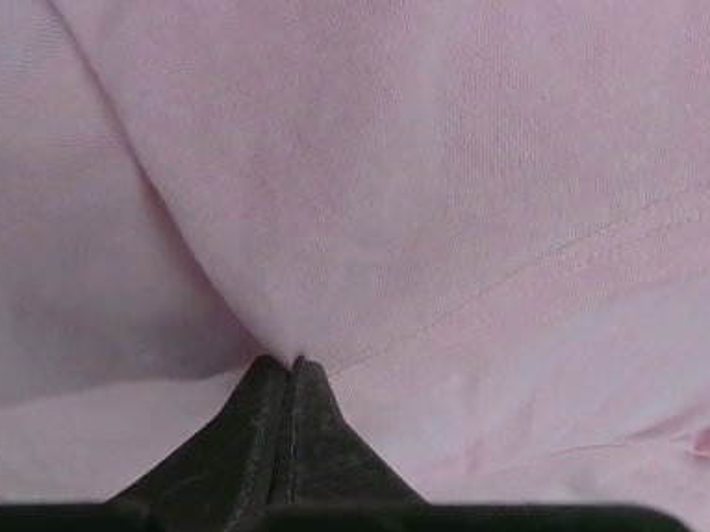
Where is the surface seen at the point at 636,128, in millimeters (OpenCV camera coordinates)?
(58, -28, 154)

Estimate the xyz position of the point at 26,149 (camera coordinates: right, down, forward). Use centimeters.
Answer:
(-5.3, -1.9, 11.4)

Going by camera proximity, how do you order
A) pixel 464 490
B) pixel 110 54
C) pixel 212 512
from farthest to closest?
pixel 464 490, pixel 110 54, pixel 212 512

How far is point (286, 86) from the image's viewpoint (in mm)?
124

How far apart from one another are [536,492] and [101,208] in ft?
0.523

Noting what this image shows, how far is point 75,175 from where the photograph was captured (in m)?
0.119

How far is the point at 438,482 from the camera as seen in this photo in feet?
0.662

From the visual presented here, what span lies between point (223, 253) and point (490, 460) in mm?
110

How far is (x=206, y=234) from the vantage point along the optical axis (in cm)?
13.3

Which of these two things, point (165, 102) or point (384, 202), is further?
point (384, 202)

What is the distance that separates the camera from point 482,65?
134 mm

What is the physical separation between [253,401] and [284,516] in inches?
3.17

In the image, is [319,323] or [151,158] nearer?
[151,158]

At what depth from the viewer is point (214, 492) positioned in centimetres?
7.9

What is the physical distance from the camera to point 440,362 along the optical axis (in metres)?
0.174

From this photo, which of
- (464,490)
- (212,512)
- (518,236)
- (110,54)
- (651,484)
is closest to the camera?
(212,512)

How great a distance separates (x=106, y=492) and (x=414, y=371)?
0.076m

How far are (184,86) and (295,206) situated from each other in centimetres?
3.0

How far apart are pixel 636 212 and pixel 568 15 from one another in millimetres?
53

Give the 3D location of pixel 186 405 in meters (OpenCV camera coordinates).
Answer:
(-0.037, 0.030, 0.154)

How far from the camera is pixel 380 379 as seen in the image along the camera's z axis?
17.0 cm

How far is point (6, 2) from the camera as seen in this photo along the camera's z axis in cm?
10.3

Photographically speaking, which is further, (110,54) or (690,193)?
(690,193)
